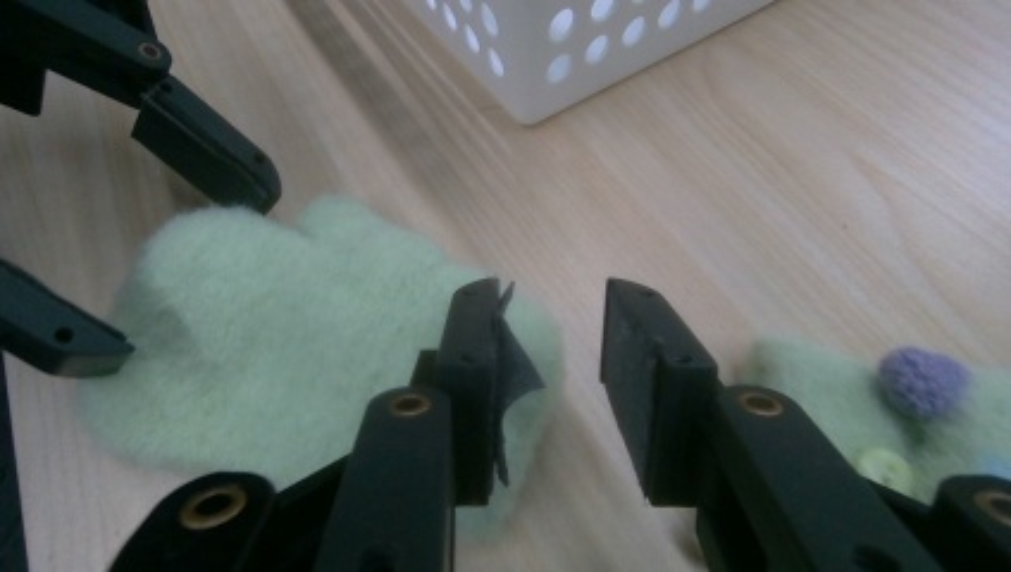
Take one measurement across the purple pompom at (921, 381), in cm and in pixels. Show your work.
Real size ≈ 1.5 cm
Opposite edges: (911, 418), (930, 352)
Apparent size = sqrt((930 - 911)^2 + (418 - 352)^2) = 69 px
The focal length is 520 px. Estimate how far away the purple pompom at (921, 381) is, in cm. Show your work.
Depth = focal length * real size / apparent size = 520 * 1.5 / 69 = 11.3 cm
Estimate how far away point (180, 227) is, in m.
0.13
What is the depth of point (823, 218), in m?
0.16
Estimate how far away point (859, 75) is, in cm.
18.6
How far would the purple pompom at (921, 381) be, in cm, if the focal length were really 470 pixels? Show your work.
Depth = focal length * real size / apparent size = 470 * 1.5 / 69 = 10.2 cm
